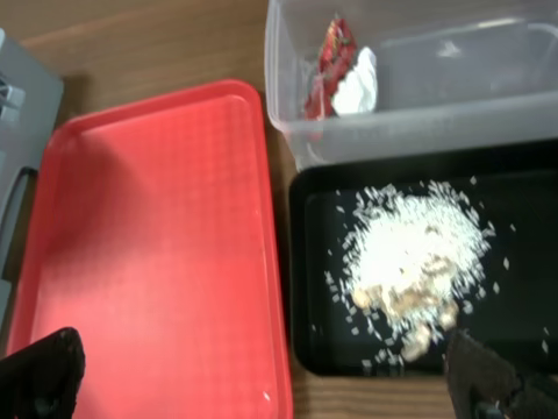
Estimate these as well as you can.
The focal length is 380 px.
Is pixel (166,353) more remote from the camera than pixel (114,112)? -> No
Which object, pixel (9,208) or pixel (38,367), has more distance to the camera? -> Pixel (9,208)
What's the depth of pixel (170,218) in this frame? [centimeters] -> 41.9 centimeters
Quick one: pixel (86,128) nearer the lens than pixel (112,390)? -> No
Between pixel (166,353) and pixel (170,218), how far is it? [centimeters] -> 14.3 centimeters
